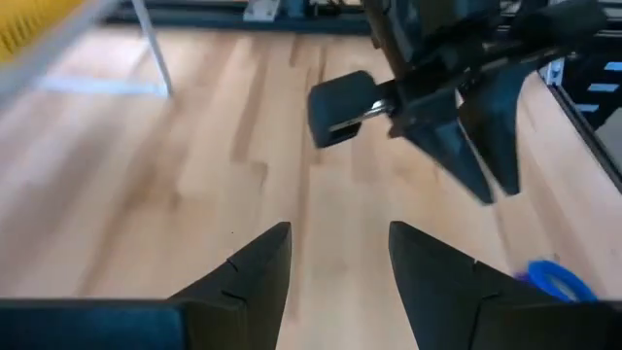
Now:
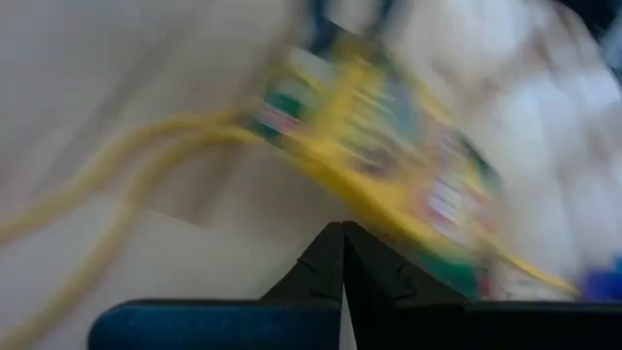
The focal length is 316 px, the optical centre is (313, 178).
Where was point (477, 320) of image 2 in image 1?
on the gripper
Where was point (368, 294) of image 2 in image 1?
on the gripper
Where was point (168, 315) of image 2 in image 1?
on the gripper
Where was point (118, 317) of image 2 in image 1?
on the gripper
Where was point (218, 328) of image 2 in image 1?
on the gripper
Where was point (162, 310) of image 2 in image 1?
on the gripper
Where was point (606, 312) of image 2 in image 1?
on the gripper
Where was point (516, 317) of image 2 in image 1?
on the gripper
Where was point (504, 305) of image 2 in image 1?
on the gripper
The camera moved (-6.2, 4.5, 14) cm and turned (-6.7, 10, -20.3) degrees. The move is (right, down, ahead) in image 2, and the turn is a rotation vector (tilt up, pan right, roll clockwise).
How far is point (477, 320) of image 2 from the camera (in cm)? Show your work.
Match in image 1: it moves with the camera, so can't triangulate
Depth ~ 3.5 cm
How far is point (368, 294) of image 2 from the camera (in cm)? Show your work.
Match in image 1: it moves with the camera, so can't triangulate
Depth ~ 7.3 cm
